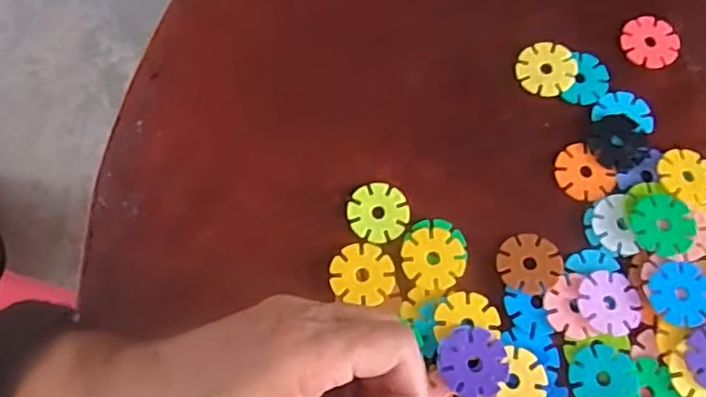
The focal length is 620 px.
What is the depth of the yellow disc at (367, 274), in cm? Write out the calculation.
Endpoints: (329, 274), (395, 274)
Real size ≈ 3.3 cm
Size in pixels = 395 − 329 = 66 px
Depth = focal length × real size / size in pixels = 620 × 3.3 / 66 = 31.0 cm
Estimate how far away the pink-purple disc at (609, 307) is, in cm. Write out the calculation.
Endpoints: (613, 272), (613, 336)
Real size ≈ 3.1 cm
Size in pixels = 336 − 272 = 64 px
Depth = focal length × real size / size in pixels = 620 × 3.1 / 64 = 30.0 cm
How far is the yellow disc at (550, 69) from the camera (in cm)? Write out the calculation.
Endpoints: (514, 69), (578, 69)
Real size ≈ 3.5 cm
Size in pixels = 578 − 514 = 64 px
Depth = focal length × real size / size in pixels = 620 × 3.5 / 64 = 33.9 cm
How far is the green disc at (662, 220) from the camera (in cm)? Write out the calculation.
Endpoints: (629, 225), (696, 225)
Real size ≈ 3.4 cm
Size in pixels = 696 − 629 = 67 px
Depth = focal length × real size / size in pixels = 620 × 3.4 / 67 = 31.5 cm
